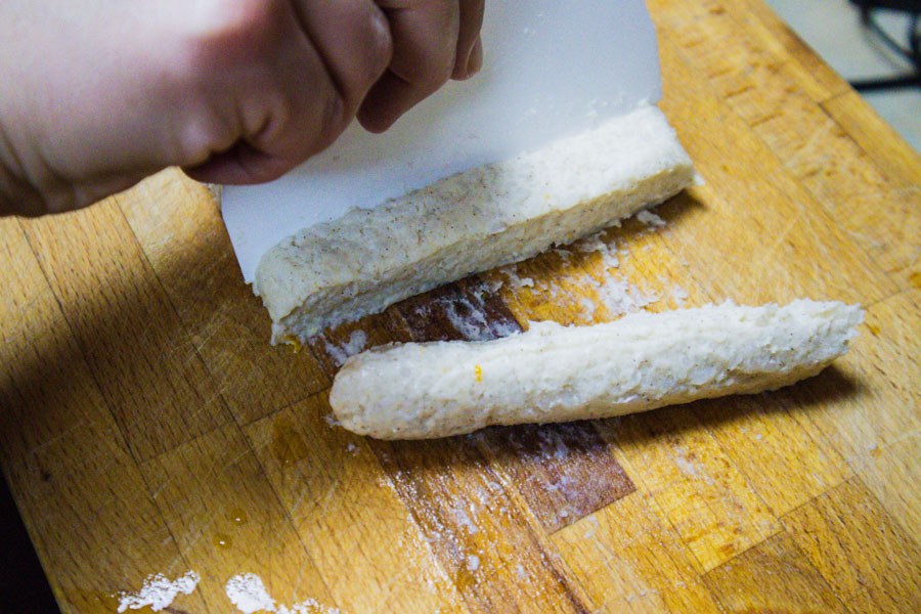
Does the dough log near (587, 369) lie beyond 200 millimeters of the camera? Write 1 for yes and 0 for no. 1
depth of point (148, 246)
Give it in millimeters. About 323 millimeters.
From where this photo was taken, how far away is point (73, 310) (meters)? About 0.313 meters.
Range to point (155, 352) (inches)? Close to 12.2 inches.
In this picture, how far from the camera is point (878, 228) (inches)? The camera is 13.5 inches from point (878, 228).
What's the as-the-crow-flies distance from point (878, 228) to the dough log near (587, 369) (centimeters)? Just about 10.2 centimeters.
